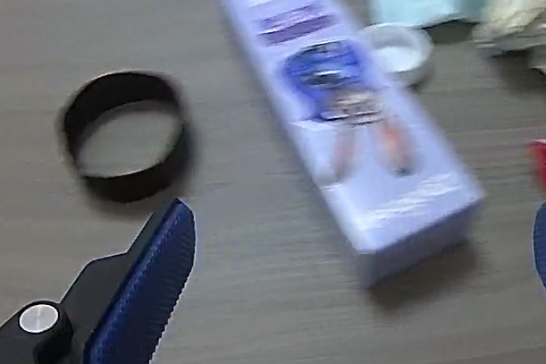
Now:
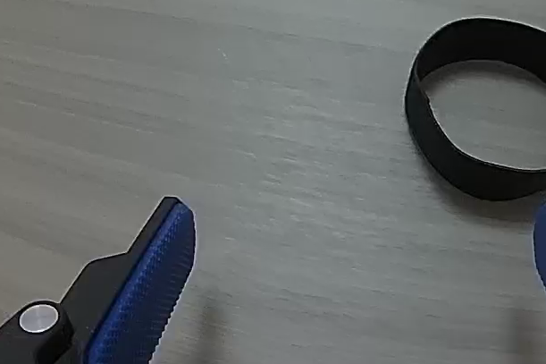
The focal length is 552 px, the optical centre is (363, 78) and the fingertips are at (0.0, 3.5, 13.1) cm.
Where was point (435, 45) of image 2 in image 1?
[80, 103]
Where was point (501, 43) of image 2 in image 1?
[129, 89]
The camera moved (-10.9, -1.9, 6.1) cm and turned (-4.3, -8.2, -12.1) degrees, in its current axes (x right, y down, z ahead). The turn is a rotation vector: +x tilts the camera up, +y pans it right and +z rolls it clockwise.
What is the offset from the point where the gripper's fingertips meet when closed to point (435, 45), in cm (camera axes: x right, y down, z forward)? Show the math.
Same point in image 1: (80, 103)
Lens distortion: too large to triangulate
Estimated depth ~ 16.9 cm
Right of the camera = (x - centre x) * depth / focal length = (435 - 363) * 16.9 / 552 = 2.2 cm
Down from the camera = (y - centre y) * depth / focal length = (45 - 78) * 16.9 / 552 = -1.0 cm
From the fingertips = (right, down, depth) - fingertips = (2.2, -1.0, 16.9) - (0.0, 3.5, 13.1) = (2.2, -4.5, 3.8) cm
Would the fingertips close on that exact spot? no
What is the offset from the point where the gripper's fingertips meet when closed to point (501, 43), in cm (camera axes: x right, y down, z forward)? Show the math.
Same point in image 1: (129, 89)
Lens distortion: too large to triangulate
Estimated depth ~ 17.8 cm
Right of the camera ~ 4.6 cm
Down from the camera ~ -1.2 cm
From the fingertips = (right, down, depth) - fingertips = (4.6, -1.2, 17.8) - (0.0, 3.5, 13.1) = (4.6, -4.7, 4.7) cm
Would the fingertips close on that exact spot? no
